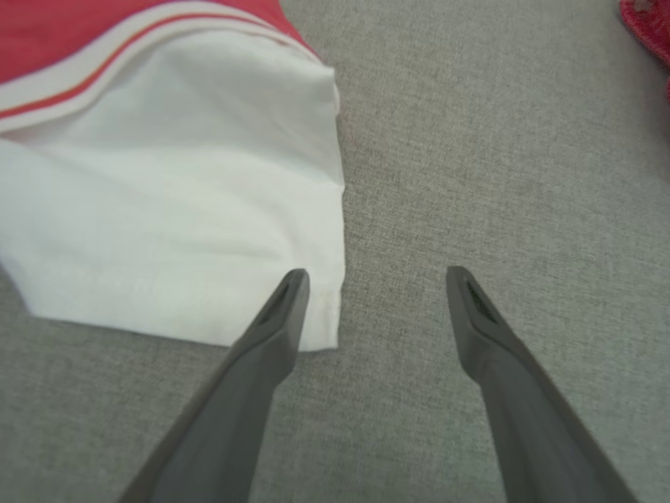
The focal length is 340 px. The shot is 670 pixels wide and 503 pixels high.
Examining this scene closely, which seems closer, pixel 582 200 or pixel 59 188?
pixel 59 188

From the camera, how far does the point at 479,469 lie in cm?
10.5

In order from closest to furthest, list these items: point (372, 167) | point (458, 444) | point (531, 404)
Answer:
1. point (531, 404)
2. point (458, 444)
3. point (372, 167)

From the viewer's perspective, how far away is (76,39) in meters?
0.117

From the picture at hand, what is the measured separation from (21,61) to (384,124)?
0.419 ft

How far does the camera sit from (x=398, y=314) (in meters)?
0.117

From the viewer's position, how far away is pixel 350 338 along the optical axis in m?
0.115

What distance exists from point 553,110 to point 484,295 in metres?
0.119

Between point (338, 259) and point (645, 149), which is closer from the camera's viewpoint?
point (338, 259)

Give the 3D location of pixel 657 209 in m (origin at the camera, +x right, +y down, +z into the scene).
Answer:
(0.145, -0.019, 0.139)

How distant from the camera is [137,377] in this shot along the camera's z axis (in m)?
0.110

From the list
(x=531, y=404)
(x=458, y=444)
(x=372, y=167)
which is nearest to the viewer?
(x=531, y=404)

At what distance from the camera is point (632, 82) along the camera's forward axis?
168 mm

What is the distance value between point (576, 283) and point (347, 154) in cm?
10.2

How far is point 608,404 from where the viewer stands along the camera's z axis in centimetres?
11.1

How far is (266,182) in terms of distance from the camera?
0.402 ft

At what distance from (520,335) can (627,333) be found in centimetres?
4.4

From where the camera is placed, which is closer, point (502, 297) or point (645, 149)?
point (502, 297)

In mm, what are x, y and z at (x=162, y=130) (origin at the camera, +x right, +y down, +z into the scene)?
(-57, -40, 119)

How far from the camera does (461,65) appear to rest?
157 millimetres

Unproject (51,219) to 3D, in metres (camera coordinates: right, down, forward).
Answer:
(-0.085, -0.010, 0.110)

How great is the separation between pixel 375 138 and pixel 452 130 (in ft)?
0.112

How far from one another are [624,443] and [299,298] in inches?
4.78
